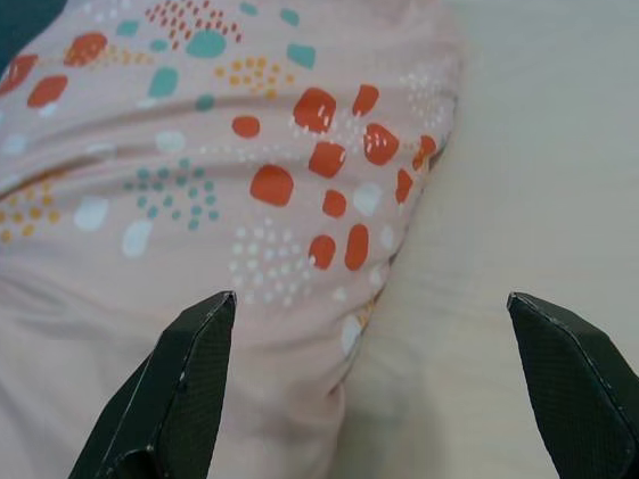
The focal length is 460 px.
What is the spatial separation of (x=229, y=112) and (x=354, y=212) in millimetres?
101

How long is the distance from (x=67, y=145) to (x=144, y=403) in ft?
0.757

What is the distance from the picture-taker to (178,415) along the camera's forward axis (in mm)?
75

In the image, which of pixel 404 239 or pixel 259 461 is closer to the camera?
pixel 259 461

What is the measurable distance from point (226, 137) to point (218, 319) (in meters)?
0.201

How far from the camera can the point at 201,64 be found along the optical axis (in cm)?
28.9

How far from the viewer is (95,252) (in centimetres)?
24.8

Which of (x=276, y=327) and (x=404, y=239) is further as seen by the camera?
(x=404, y=239)

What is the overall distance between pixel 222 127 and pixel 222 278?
3.61 inches

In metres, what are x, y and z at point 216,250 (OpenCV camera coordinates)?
(-0.058, 0.007, 0.262)

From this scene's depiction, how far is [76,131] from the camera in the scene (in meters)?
0.262

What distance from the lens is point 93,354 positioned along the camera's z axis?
230mm

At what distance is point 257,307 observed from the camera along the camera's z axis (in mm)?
259

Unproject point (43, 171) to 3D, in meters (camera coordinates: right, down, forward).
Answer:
(-0.149, -0.037, 0.255)

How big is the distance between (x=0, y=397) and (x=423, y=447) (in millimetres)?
245

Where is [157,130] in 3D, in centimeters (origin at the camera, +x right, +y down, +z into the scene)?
(-9.3, -6.3, 27.0)

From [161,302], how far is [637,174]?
333 millimetres

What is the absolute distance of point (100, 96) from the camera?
27.2 centimetres

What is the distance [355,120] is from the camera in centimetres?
31.9

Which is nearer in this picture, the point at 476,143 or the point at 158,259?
the point at 158,259

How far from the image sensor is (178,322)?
94mm
